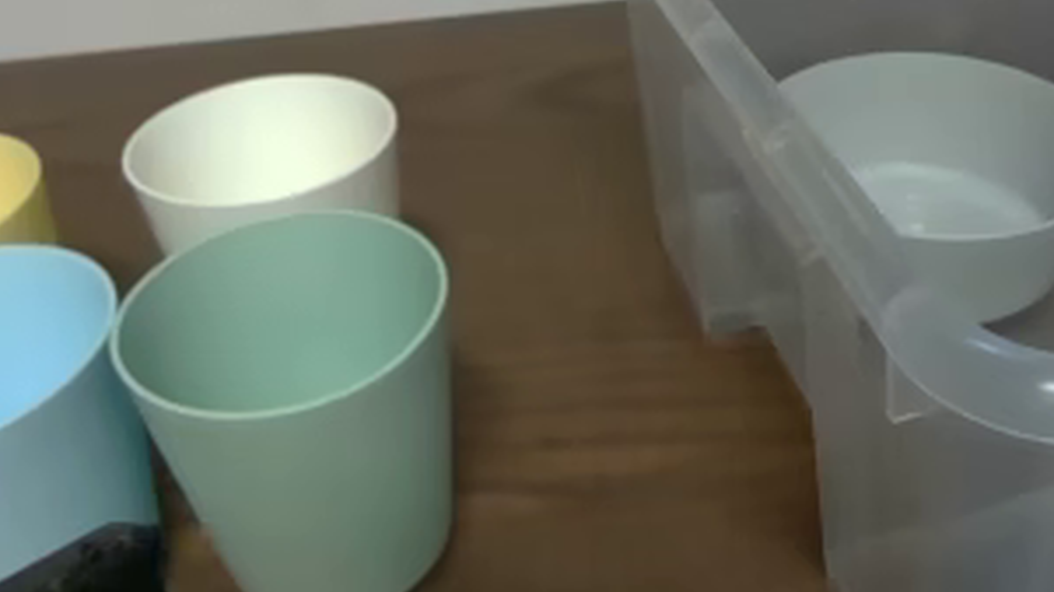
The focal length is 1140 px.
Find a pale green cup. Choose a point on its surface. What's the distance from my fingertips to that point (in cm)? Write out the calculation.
Where the fingertips would meet: pixel (678, 577), depth ≈ 9.5 cm
Pale green cup: pixel (281, 345), depth ≈ 31.0 cm
Ahead = object depth - fingertip depth = 31.0 - 9.5 = 21.5 cm
Right of the fingertips ≈ -11.0 cm
Down from the fingertips ≈ 1.3 cm
Distance = √(ahead² + right² + down²) = √(21.5² + (-11.0)² + 1.3²) = 24.2 cm
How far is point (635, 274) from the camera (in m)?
0.414
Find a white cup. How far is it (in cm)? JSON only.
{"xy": [274, 148], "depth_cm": 36.5}
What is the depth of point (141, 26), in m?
0.587
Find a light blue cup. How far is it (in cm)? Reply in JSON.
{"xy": [8, 446], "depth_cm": 23.9}
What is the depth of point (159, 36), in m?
0.590
